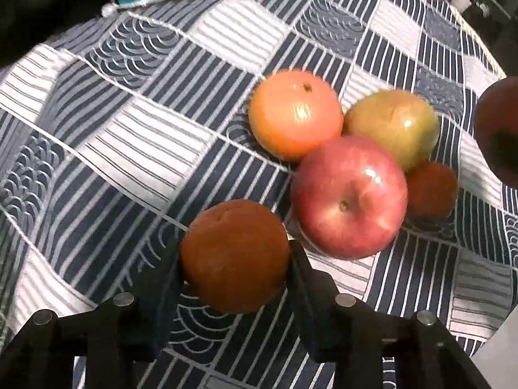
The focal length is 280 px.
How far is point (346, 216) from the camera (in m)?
0.14
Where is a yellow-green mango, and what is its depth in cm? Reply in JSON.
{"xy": [395, 125], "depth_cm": 16.3}
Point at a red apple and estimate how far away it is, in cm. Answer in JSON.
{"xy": [349, 197], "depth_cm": 13.5}
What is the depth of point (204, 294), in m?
0.10
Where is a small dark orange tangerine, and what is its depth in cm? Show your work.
Location: (235, 255)
Opposite edges: (183, 271), (288, 244)
Size in the image = √((288 - 183)² + (271 - 244)²) = 108 px
Real size ≈ 4.1 cm
Distance from the camera = focal length × real size / size in the image = 280 × 4.1 / 108 = 10.6 cm
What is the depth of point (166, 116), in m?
0.21
